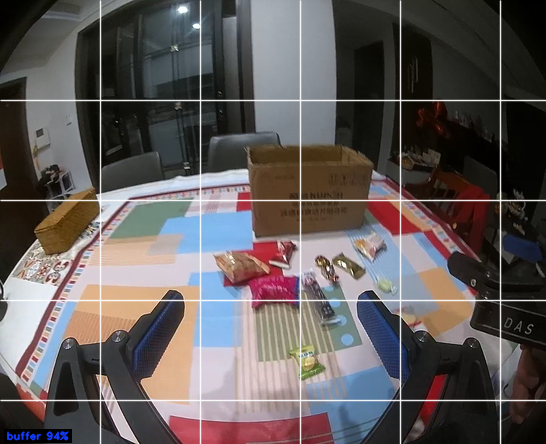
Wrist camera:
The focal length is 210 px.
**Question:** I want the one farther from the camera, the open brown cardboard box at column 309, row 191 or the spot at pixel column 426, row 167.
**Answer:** spot at pixel column 426, row 167

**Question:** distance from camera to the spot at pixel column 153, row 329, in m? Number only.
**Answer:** 0.073

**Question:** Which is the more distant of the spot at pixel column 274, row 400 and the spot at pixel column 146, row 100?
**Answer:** spot at pixel column 146, row 100

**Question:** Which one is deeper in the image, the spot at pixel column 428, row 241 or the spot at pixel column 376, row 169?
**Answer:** spot at pixel column 376, row 169

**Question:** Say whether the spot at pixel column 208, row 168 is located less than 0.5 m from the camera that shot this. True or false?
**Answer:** False.

